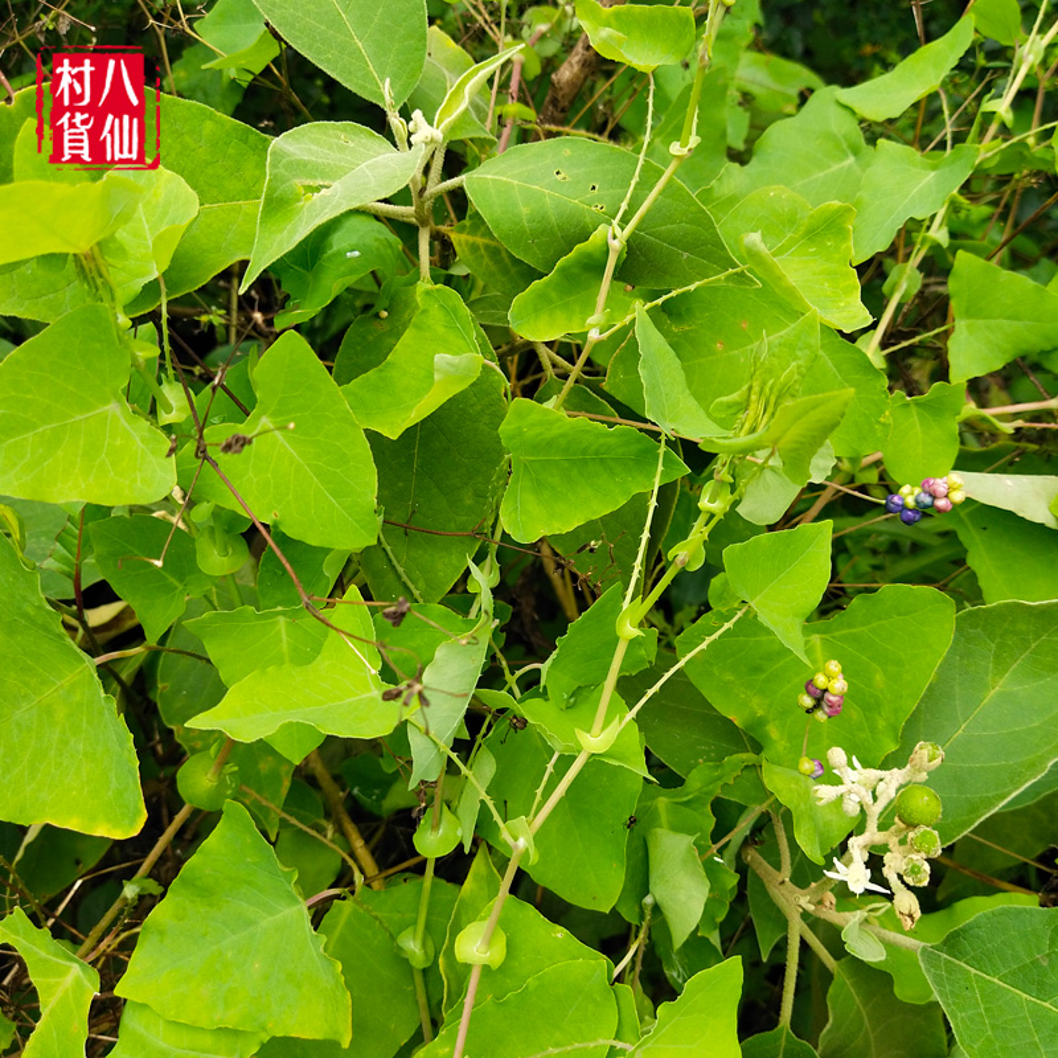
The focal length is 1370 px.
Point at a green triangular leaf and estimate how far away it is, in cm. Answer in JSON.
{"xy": [237, 944], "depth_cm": 35.2}
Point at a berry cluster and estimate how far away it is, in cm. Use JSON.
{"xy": [821, 706], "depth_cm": 38.2}
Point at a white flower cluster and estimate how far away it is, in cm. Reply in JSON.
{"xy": [890, 839], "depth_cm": 35.0}
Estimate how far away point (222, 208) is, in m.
0.381
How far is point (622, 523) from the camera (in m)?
0.406
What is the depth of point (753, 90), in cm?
55.5
